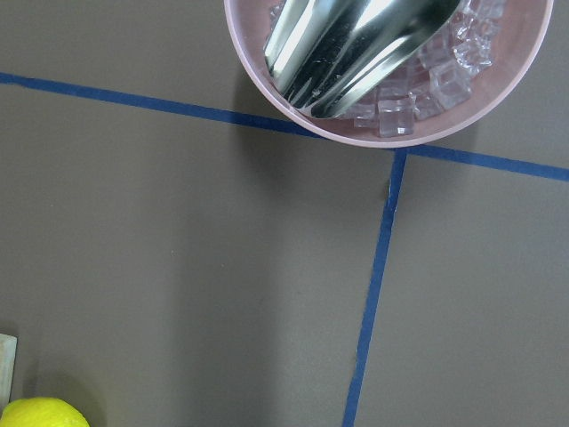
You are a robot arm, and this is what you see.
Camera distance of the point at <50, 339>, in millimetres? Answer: 378 mm.
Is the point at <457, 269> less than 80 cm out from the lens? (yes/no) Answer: Yes.
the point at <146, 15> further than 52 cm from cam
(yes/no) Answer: No.
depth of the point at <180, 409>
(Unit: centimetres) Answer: 37.3 cm.
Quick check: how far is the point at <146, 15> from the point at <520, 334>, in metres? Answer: 0.424 m.
